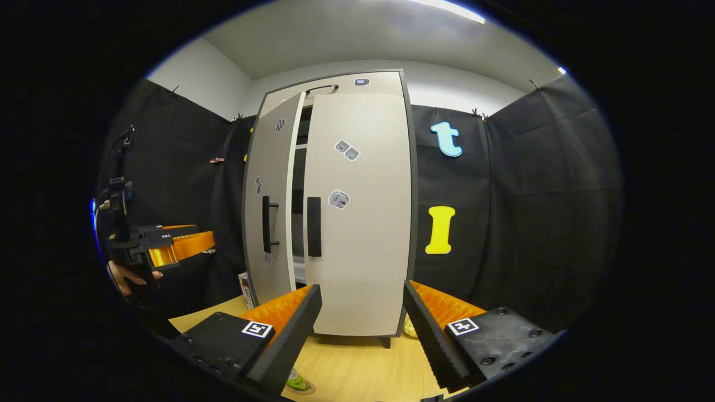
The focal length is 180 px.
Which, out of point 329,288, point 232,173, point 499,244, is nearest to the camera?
point 329,288

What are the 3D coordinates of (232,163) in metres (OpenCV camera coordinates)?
(-0.904, -0.342, 1.019)

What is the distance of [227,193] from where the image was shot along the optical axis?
3.337ft

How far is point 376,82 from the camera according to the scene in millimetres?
447

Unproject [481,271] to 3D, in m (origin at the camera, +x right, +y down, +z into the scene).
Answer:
(0.792, 0.480, 0.876)

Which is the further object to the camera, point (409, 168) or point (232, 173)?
point (232, 173)

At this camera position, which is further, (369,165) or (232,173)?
(232,173)

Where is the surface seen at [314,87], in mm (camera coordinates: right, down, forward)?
(-157, -471, 490)

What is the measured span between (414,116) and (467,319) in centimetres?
122.7

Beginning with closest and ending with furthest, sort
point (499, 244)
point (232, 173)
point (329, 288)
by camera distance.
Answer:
point (329, 288)
point (499, 244)
point (232, 173)

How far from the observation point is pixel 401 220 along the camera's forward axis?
40.0 centimetres

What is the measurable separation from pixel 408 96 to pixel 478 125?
924mm

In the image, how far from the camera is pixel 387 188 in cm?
40.2

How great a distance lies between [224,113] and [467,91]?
2.276 metres

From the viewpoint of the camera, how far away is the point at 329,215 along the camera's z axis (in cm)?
39.9

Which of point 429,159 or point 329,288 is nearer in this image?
point 329,288

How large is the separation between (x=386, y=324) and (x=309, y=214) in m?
0.403

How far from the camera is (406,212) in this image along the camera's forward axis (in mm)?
401

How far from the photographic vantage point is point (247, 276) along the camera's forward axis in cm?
59.1

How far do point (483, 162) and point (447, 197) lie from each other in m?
0.389

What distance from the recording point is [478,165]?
3.032 feet

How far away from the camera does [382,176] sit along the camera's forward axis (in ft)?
1.322

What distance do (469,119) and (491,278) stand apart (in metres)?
1.235
